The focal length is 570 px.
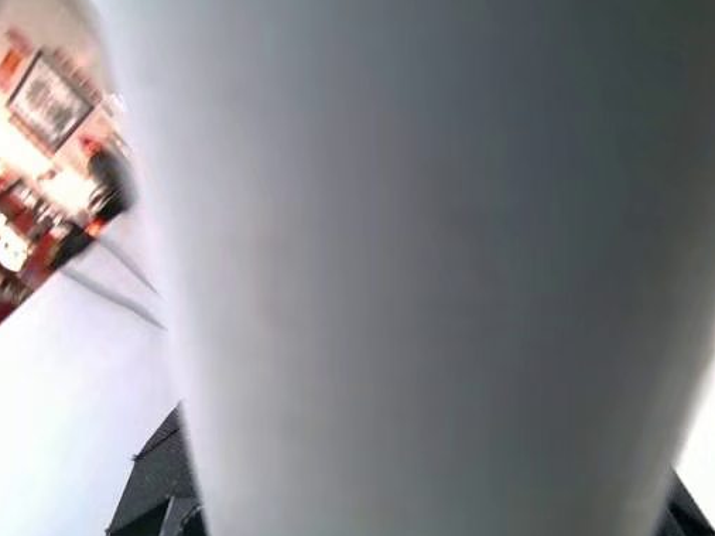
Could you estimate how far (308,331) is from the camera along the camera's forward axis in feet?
0.207

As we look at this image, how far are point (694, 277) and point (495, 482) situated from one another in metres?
0.035

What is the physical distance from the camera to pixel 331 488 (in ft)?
0.234

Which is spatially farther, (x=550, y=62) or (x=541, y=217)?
(x=541, y=217)

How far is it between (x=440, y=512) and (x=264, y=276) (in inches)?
1.42

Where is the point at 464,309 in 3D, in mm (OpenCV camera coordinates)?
(14, 5, 74)

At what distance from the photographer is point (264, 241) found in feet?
0.199

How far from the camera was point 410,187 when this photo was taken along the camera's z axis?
0.221 feet

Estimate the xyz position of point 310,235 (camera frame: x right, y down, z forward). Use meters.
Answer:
(-0.005, -0.004, 0.063)

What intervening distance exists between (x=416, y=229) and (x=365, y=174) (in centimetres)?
1.2

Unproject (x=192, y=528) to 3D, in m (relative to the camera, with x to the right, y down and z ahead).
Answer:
(-0.019, 0.031, 0.065)

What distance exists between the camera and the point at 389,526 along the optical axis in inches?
2.77

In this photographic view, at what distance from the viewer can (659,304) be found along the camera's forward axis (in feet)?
0.222

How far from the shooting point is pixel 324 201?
65mm

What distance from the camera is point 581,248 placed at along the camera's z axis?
0.228ft

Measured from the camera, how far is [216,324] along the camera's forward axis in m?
0.064

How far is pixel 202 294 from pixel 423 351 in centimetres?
2.9

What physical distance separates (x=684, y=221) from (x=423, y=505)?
0.045 m

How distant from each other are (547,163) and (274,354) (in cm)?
3.9

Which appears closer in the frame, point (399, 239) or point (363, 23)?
point (363, 23)

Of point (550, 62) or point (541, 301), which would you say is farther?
point (541, 301)
